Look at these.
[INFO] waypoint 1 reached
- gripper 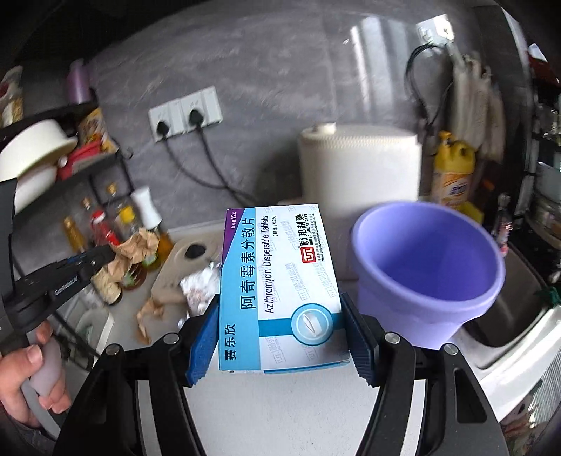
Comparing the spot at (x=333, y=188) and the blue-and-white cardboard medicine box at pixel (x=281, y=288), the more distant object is the spot at (x=333, y=188).
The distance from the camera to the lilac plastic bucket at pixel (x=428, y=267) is 29 cm.
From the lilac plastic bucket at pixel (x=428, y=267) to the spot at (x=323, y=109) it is 39 cm.
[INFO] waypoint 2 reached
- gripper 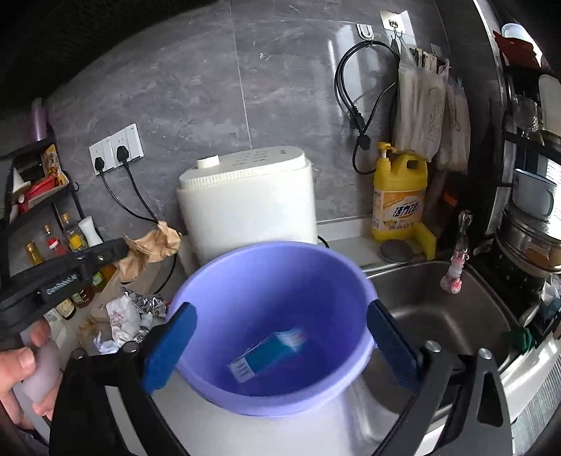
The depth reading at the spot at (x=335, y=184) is 49 cm.
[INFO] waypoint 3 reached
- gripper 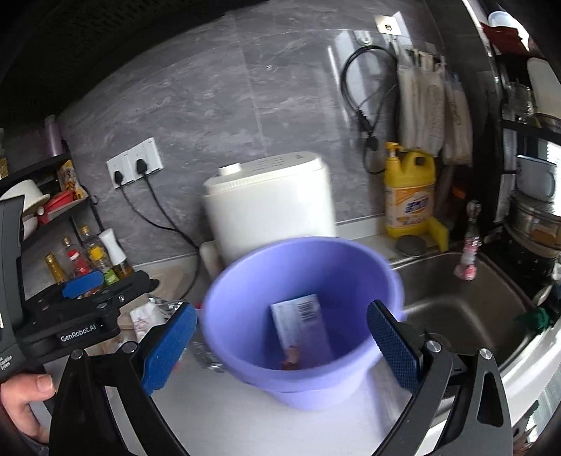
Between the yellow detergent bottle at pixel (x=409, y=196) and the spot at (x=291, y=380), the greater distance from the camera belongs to the yellow detergent bottle at pixel (x=409, y=196).
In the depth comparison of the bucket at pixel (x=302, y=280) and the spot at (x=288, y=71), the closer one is the bucket at pixel (x=302, y=280).
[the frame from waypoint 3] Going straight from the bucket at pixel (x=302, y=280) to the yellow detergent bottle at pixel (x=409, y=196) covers 34 cm.
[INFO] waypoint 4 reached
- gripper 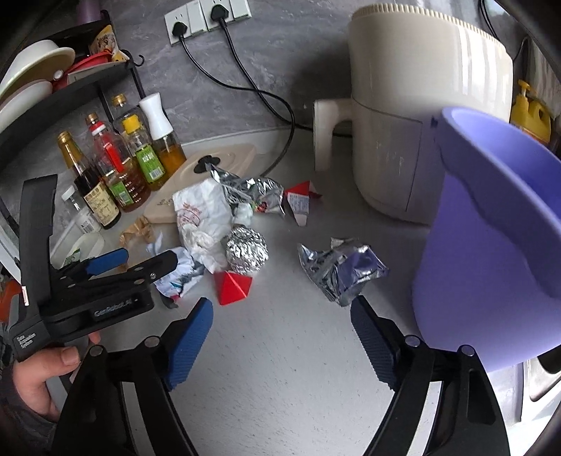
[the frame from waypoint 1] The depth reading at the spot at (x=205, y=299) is 37 cm.
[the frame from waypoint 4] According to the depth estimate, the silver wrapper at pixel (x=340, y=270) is 17 cm from the camera.
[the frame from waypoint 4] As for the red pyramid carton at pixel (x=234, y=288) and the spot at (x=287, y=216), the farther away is the spot at (x=287, y=216).
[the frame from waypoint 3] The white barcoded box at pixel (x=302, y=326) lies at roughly 28 cm from the camera.
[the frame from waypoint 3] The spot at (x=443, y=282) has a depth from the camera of 43 cm.
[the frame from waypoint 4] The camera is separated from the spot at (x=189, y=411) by 14 cm.
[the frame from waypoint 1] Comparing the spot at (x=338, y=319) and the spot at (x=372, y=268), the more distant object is the spot at (x=372, y=268).
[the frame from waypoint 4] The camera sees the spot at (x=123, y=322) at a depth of 21 cm.
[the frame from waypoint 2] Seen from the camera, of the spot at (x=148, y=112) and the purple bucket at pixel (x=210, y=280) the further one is the spot at (x=148, y=112).
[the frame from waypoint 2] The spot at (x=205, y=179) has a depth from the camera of 24 cm.
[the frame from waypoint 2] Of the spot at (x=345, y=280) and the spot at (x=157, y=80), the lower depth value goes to the spot at (x=345, y=280).
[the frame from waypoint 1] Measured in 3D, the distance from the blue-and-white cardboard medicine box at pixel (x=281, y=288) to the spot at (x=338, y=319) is 3 cm.
